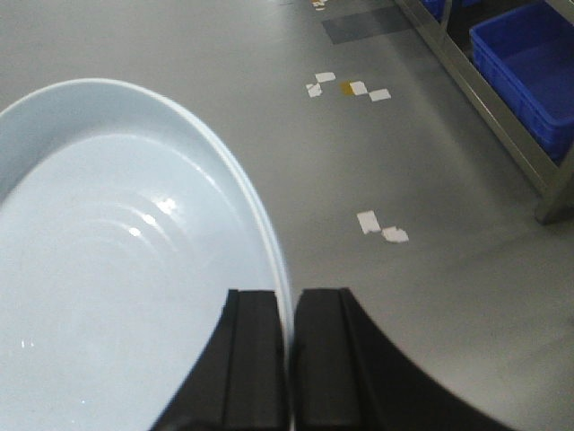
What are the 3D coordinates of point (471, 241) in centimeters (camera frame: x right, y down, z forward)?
(50.3, 11.8, 122.8)

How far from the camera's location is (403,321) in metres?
1.116

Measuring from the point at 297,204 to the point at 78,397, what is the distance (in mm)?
1179

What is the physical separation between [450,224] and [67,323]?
120.9 centimetres

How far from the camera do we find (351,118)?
1.546 metres

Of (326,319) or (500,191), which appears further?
(500,191)

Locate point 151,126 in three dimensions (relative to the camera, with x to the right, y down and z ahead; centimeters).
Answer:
(-5.2, -2.8, 17.0)

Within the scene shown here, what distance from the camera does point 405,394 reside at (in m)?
0.072

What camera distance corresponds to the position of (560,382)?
3.326 ft

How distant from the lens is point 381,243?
1.246m

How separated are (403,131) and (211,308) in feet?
4.632

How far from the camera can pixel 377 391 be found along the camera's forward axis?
73 millimetres

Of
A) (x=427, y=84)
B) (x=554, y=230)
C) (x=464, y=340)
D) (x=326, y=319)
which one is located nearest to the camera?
(x=326, y=319)

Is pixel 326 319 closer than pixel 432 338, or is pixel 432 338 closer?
pixel 326 319

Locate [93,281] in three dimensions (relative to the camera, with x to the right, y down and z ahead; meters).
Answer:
(-0.077, 0.033, 0.178)

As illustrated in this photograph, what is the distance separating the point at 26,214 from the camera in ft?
0.625

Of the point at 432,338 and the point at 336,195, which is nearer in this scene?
the point at 432,338

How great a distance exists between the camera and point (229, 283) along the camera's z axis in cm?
16.0

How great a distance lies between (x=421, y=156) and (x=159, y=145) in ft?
4.392

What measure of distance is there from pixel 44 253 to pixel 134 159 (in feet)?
0.180

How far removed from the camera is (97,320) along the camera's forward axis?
0.175 meters

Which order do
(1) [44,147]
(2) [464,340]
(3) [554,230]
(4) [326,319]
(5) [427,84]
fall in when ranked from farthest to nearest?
(5) [427,84] → (3) [554,230] → (2) [464,340] → (1) [44,147] → (4) [326,319]
